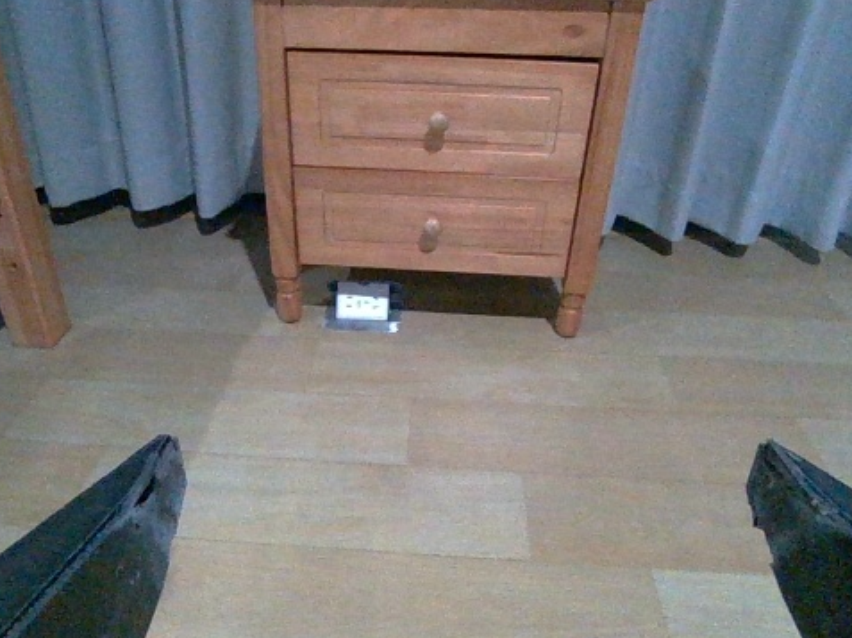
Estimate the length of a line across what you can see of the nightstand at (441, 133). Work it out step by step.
True span ≈ 44.7 cm
Opposite edges: (262, 124), (619, 143)
Span in the image = √((619 − 262)² + (143 − 124)²) = 358 px
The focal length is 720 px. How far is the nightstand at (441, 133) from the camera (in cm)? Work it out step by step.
Distance = focal length × true span ÷ span in the image = 720 × 44.7 ÷ 358 = 89.9 cm
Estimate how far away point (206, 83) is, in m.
1.148
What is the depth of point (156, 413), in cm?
90.3
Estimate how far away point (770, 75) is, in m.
1.133
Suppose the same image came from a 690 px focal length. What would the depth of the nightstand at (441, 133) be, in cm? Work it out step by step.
Distance = focal length × true span ÷ span in the image = 690 × 44.7 ÷ 358 = 86.2 cm
